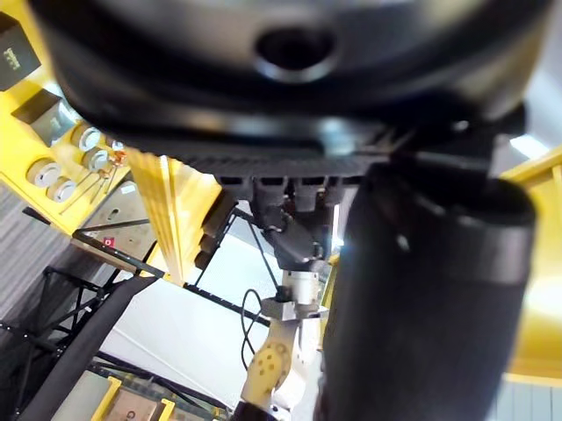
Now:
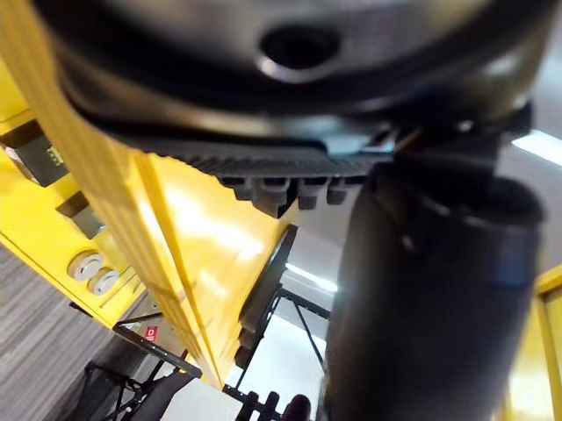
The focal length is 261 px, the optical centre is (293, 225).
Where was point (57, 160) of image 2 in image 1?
[14, 63]
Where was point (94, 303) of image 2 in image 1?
[53, 210]
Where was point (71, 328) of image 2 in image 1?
[26, 234]
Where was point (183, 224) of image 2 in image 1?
hidden
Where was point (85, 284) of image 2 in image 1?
[44, 191]
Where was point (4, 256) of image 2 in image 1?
out of view
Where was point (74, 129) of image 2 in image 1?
hidden
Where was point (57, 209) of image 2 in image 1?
[13, 114]
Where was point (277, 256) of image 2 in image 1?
hidden
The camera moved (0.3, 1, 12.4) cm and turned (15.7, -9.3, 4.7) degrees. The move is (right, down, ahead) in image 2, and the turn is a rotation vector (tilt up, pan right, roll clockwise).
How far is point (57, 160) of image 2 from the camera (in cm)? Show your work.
Match in image 1: (14, 63)
Lens distortion: too large to triangulate
Estimated depth ≈ 54.6 cm
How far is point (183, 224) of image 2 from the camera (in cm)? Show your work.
Match in image 1: hidden, so can't triangulate
Estimated depth ≈ 15.3 cm
